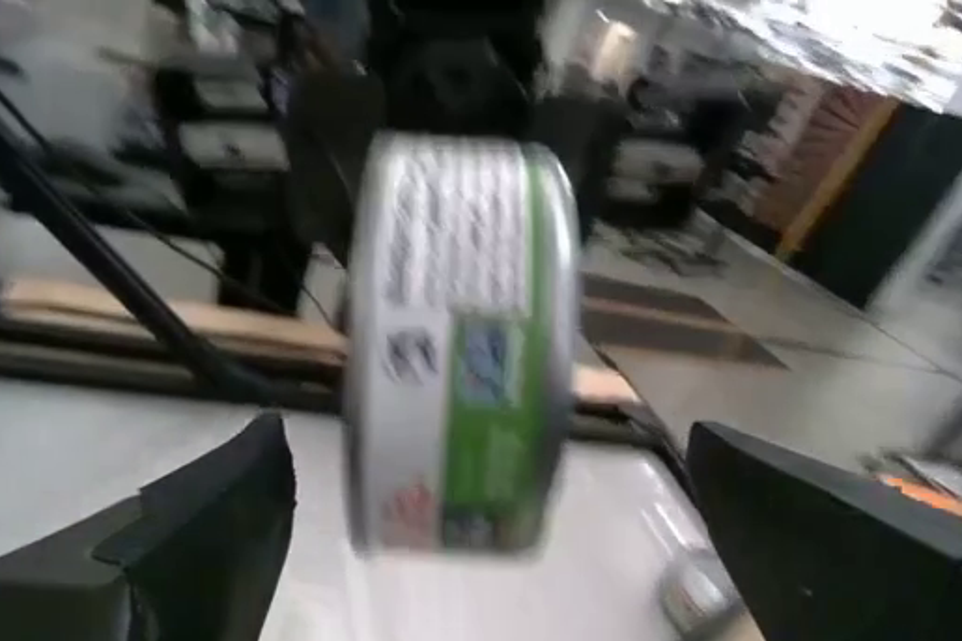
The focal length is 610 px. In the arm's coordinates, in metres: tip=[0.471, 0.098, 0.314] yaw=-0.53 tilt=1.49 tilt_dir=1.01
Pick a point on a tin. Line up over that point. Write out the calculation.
Tin: at (458, 346)
Going straight down, the gripper lands at: (506, 442)
Offset right in the picture: about -0.014 m
Offset up in the picture: about -0.002 m
Picture right, in the arm's axes = (cos(yaw), sin(yaw)) = (cos(-0.53), sin(-0.53)) = (0.863, -0.506)
Picture up, in the arm's axes = (-sin(yaw), cos(yaw)) = (0.506, 0.863)
Move = offset right * picture right + offset up * picture up = -0.014 * (0.863, -0.506) + (-0.002) * (0.506, 0.863) = (-0.013, 0.005) m
New position = tip + move = (0.471, 0.098) + (-0.013, 0.005) = (0.458, 0.103) m
Distance to move = sqrt((-0.013)^2 + 0.005^2) = 0.014 m
Lined up already (within 0.02 m)? 0.014 < 0.02, so yes
